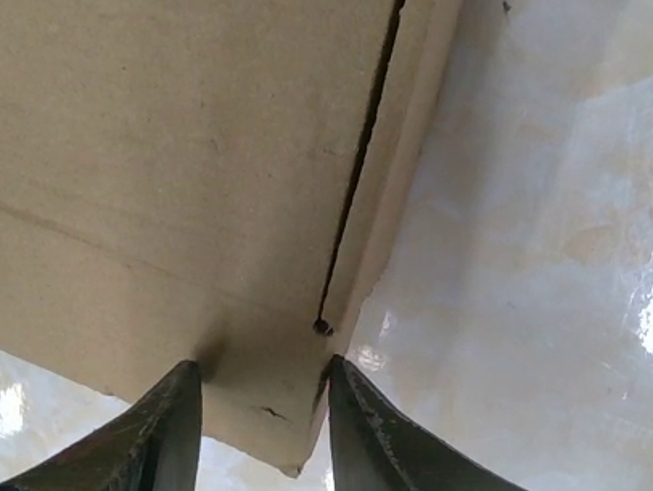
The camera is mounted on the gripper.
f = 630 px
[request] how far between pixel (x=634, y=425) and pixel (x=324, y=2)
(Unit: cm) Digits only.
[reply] 13.2
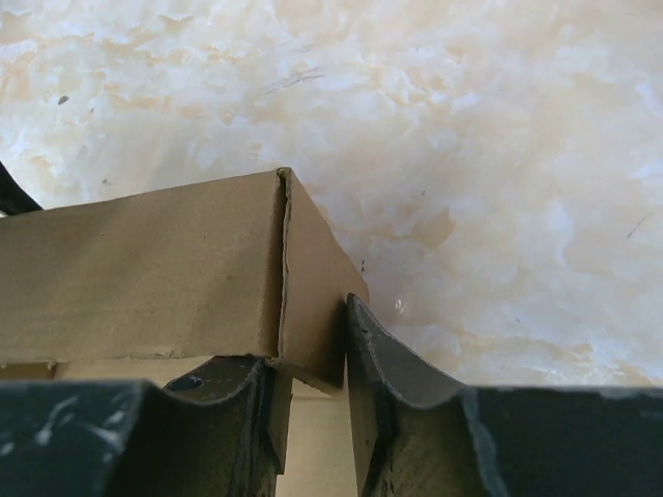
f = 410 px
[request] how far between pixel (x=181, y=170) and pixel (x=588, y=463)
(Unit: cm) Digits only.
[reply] 24.0
